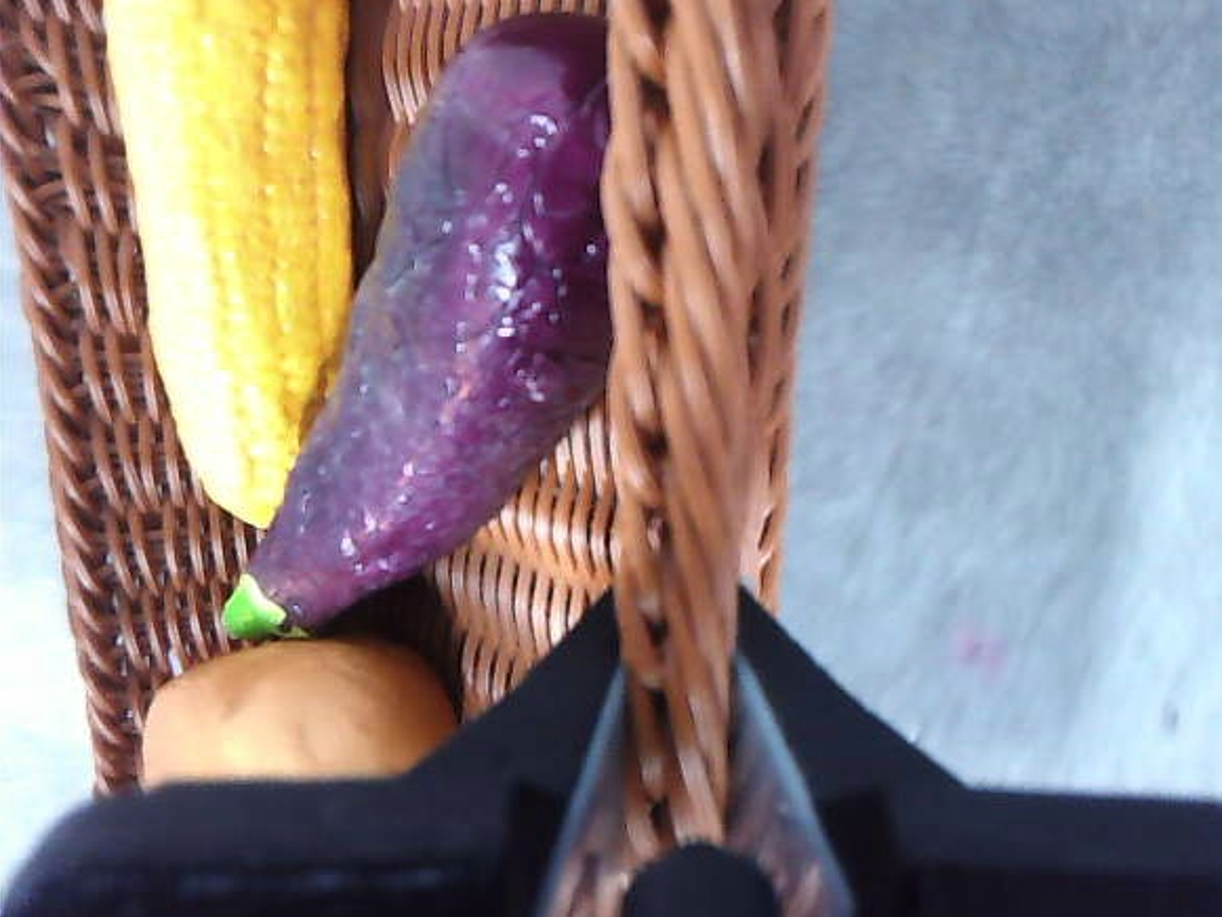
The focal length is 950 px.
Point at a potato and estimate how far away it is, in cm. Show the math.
Position in the image: (295, 711)
Edges: (145, 718), (449, 703)
Size in pixels = √((449 - 145)² + (718 - 703)²) = 304 px
True size ≈ 6.4 cm
Distance = focal length · true size / size in pixels = 950 · 6.4 / 304 = 20.0 cm
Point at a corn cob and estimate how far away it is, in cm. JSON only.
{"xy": [226, 192], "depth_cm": 18.1}
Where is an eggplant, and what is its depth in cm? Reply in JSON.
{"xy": [451, 337], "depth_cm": 13.5}
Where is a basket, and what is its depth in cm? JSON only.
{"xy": [682, 337], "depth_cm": 9.7}
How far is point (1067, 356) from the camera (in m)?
0.17
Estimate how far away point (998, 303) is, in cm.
17.7
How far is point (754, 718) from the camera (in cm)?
9.4
